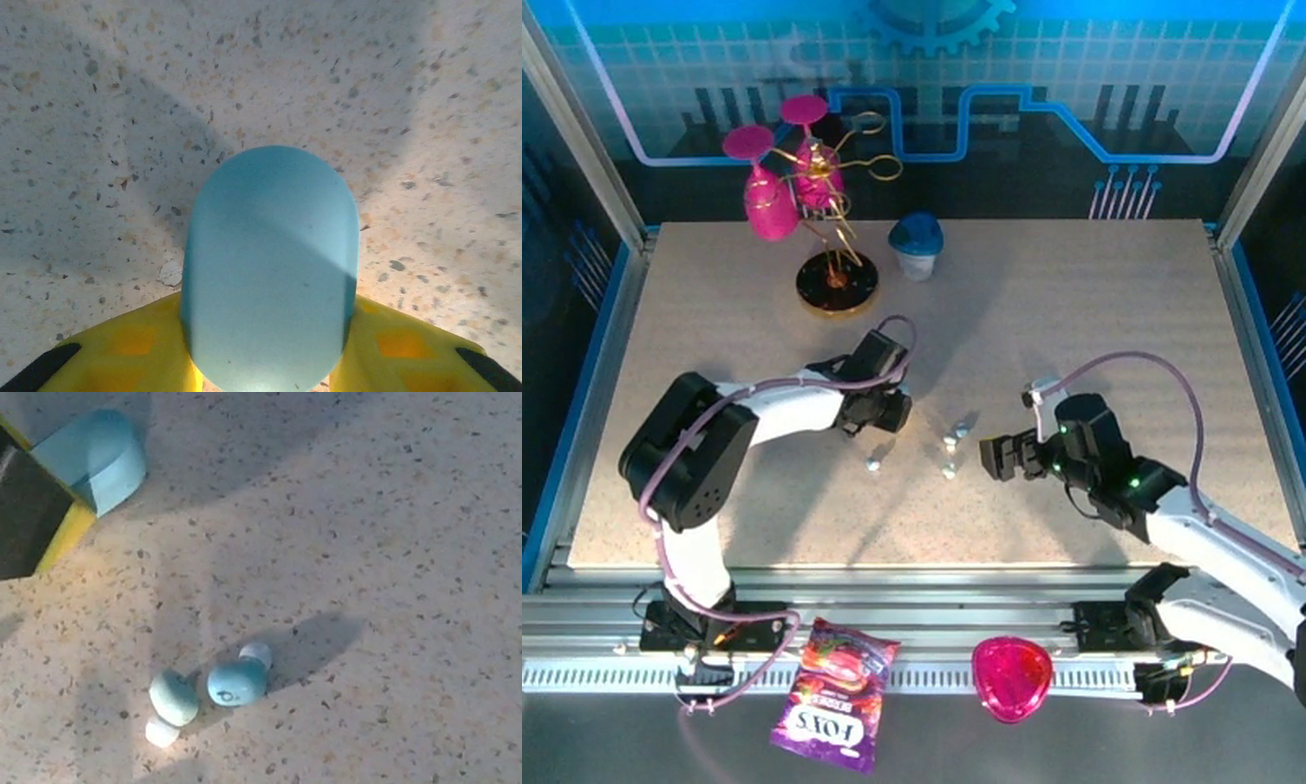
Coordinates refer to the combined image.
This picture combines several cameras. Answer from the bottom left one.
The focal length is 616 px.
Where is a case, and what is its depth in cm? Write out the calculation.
Position in the image: (101, 453)
Edges: (70, 422), (127, 498)
Size in the image = sqrt((127 - 70)^2 + (498 - 422)^2) = 95 px
Physical size: about 4.4 cm
Distance = focal length * physical size / size in the image = 616 * 4.4 / 95 = 28.5 cm
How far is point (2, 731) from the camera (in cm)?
24.6
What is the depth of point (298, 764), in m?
0.21
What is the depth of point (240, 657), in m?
0.23
